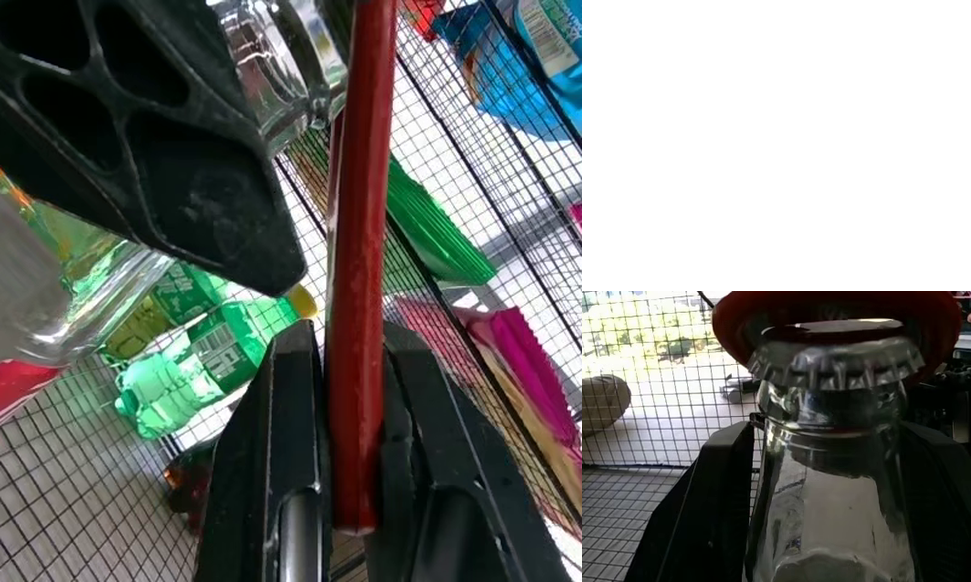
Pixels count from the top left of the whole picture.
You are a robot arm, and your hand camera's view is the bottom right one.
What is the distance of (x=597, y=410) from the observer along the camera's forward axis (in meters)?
0.485

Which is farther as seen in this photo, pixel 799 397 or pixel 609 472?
pixel 609 472

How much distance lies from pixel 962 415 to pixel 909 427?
6.2cm

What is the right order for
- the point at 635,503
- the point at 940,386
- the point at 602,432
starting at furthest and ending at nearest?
the point at 602,432
the point at 635,503
the point at 940,386

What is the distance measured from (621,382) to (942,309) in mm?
528

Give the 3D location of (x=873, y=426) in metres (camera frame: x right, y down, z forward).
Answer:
(0.021, -0.002, 0.077)

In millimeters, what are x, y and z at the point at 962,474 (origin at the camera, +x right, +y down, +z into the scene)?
(37, 8, 70)

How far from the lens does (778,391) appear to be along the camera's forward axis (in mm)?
76

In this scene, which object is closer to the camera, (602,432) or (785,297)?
(785,297)

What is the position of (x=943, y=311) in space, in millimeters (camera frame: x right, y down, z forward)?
(30, -22, 62)

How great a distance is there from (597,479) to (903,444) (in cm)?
36.7

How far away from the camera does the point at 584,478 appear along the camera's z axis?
384mm

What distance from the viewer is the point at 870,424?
77mm

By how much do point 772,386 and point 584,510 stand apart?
31.6 centimetres

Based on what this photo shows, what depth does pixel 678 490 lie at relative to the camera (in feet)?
0.240

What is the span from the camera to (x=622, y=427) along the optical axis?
0.510 meters

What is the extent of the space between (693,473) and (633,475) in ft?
1.096

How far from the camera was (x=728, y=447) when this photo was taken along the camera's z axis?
0.084 meters

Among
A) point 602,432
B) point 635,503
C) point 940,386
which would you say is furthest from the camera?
point 602,432

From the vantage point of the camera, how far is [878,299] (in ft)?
0.196

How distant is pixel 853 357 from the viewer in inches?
2.71

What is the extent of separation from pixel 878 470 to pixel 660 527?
46mm

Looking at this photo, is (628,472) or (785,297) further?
(628,472)
